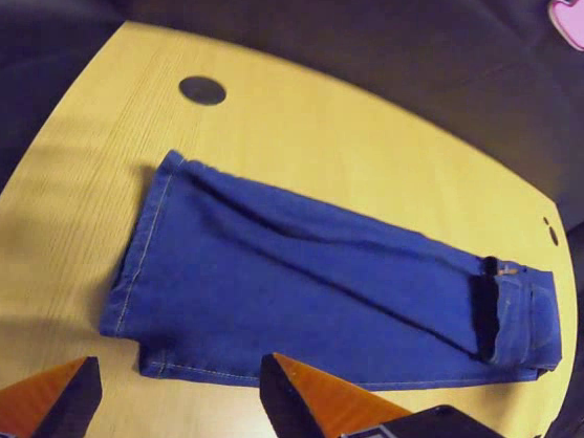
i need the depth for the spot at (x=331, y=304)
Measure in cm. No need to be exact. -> 29
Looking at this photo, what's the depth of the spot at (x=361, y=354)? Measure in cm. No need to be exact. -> 28
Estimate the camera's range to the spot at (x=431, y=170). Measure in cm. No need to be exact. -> 46
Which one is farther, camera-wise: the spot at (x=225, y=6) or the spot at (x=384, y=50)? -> spot at (x=384, y=50)
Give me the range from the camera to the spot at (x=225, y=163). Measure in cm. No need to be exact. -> 32
